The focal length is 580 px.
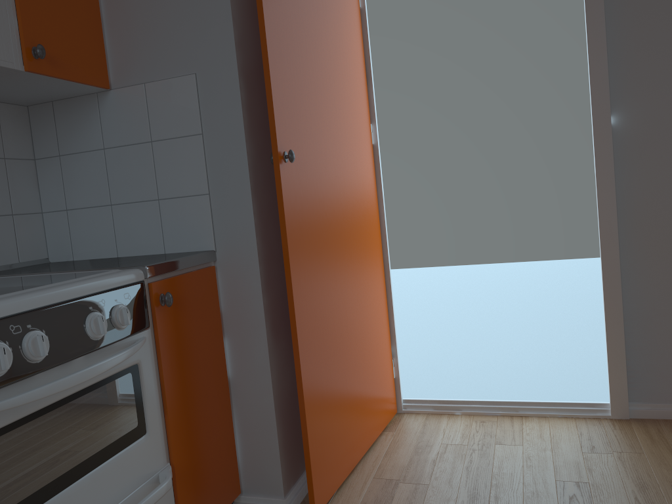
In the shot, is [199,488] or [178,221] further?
[178,221]

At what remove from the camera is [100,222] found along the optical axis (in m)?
1.97

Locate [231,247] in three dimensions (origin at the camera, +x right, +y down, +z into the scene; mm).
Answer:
(-273, 5, 1819)

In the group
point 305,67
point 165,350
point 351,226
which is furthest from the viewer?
point 351,226

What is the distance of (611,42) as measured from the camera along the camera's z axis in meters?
2.22

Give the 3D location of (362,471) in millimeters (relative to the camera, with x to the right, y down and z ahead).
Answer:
(159, 816, 2099)

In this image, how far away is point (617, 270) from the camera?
7.45ft

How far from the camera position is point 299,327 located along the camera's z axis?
5.83 feet

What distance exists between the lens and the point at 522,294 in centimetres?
1069

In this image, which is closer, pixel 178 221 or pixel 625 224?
pixel 178 221

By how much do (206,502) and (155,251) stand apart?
0.79 meters

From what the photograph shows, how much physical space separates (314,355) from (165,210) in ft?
2.20

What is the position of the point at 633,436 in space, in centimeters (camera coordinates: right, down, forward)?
(117, 71, 216)

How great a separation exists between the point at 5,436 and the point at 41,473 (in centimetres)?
12

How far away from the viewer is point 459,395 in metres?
5.83

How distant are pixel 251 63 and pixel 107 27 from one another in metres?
0.49

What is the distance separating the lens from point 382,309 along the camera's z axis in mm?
2493

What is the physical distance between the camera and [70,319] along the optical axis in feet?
4.02

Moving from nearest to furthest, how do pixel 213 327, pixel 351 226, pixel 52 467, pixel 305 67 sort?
pixel 52 467, pixel 213 327, pixel 305 67, pixel 351 226

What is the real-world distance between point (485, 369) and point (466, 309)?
133 inches

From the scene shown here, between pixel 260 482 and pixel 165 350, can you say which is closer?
pixel 165 350

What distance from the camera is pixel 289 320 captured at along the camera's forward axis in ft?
6.51

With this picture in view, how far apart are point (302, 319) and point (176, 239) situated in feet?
1.58
